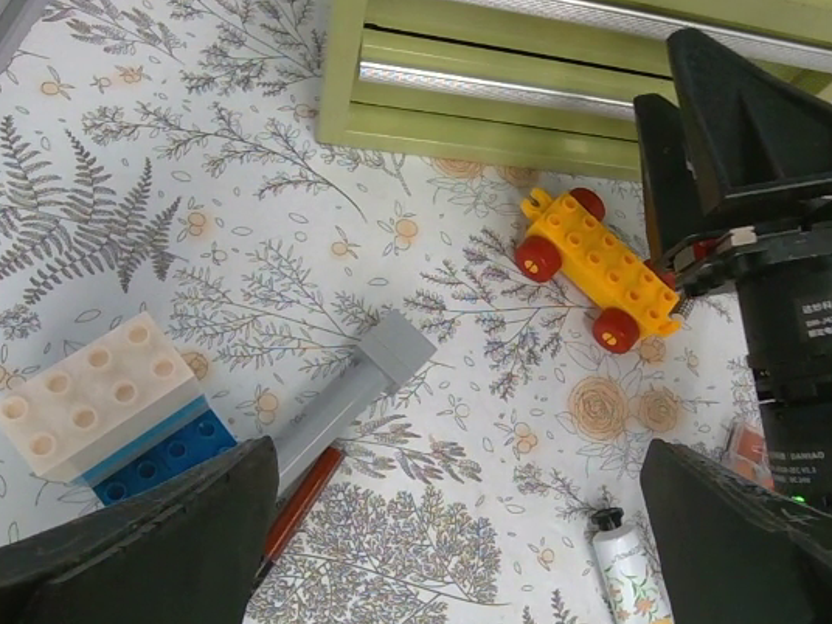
Drag the cream tube horizontally toward the nearest side edge of the frame. Which of its sides is at the back, left or right?
Answer: left
To look directly at the cream tube, should a person sharing the camera's viewpoint turn right or left?
Answer: right
In the camera's view, would moving the gripper a little to the right bring it sideways nearer to the orange toy car?
Answer: yes
